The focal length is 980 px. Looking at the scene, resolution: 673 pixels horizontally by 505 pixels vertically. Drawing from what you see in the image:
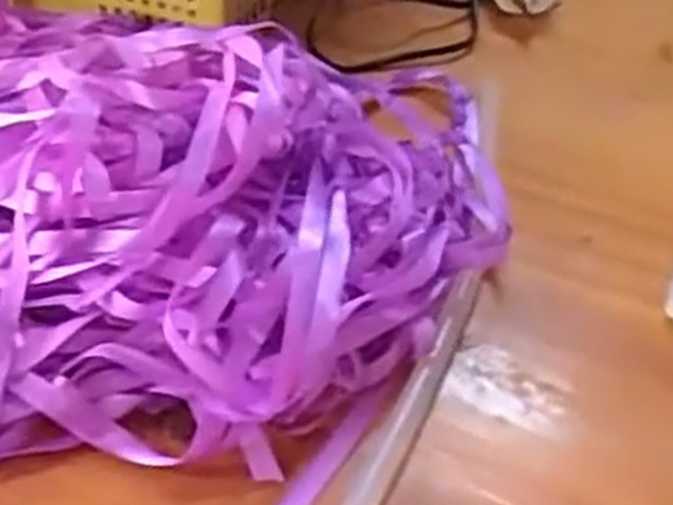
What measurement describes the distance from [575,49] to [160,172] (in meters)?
0.334

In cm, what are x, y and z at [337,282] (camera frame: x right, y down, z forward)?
(0.0, 1.2, 39.3)

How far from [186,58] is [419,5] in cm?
21.7

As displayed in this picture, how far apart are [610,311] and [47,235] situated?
0.251 meters

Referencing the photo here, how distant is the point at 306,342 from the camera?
375 mm

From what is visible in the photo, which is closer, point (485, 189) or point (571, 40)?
point (485, 189)

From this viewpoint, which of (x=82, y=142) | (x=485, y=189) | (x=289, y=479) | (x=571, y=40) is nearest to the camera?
(x=289, y=479)

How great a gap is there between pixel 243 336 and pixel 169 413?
0.162ft

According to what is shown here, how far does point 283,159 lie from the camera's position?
45.7 cm

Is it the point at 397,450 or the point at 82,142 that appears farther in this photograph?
the point at 82,142

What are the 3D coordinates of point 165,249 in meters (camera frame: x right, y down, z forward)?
(-0.070, -0.001, 0.404)

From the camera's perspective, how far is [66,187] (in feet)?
1.362

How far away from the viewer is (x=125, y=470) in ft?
1.233

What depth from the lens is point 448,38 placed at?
0.632 metres

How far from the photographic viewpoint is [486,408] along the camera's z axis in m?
0.401

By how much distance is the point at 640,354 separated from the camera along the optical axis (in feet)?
1.395

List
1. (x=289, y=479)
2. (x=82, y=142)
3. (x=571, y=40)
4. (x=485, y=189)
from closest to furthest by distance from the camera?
(x=289, y=479) < (x=82, y=142) < (x=485, y=189) < (x=571, y=40)

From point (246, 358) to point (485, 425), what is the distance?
99mm

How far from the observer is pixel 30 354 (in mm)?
391

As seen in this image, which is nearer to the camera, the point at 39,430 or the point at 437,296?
the point at 39,430

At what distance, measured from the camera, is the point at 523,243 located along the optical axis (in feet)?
1.595

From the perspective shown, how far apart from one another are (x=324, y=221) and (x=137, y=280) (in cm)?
8.0

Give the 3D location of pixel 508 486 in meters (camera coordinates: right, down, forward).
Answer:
(0.064, 0.087, 0.374)
